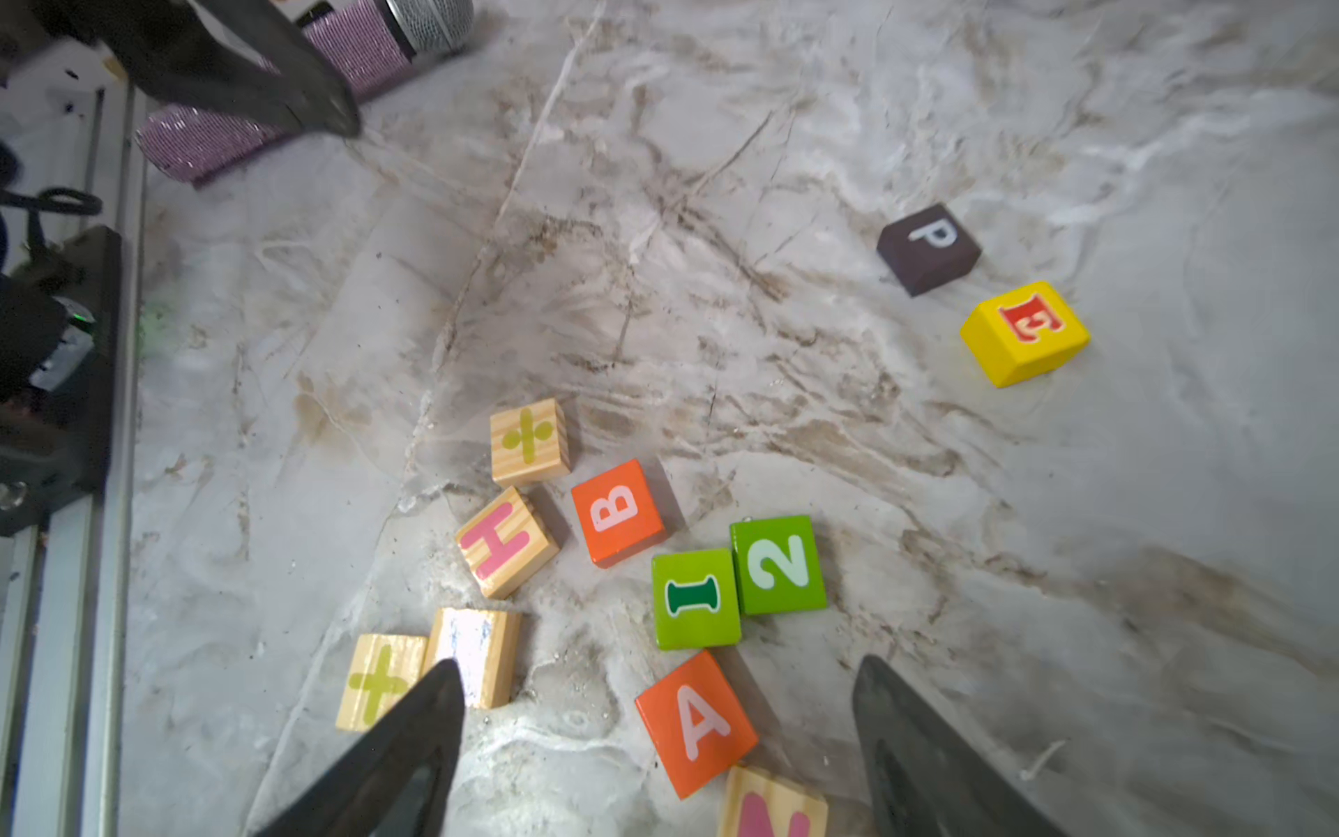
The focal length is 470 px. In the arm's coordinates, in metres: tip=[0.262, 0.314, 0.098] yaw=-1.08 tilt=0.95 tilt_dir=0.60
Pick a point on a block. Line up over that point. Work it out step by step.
Block: at (694, 719)
Where the gripper would land: (692, 680)
Error right in the picture ≈ 0.001 m
Error up in the picture ≈ -0.011 m
Picture right, in the arm's axes = (cos(yaw), sin(yaw)) = (cos(-1.08), sin(-1.08)) = (0.471, -0.882)
Picture up, in the arm's axes = (-sin(yaw), cos(yaw)) = (0.882, 0.471)
Move = error right × picture right + error up × picture up = 0.001 × (0.471, -0.882) + (-0.011) × (0.882, 0.471) = (-0.009, -0.006) m
Goal = tip + move = (0.262, 0.314) + (-0.009, -0.006) = (0.253, 0.308) m
Length of the move = √((-0.009)² + (-0.006)²) = 0.011 m
Lined up to begin with (within 0.02 m)? 0.011 < 0.02, so yes
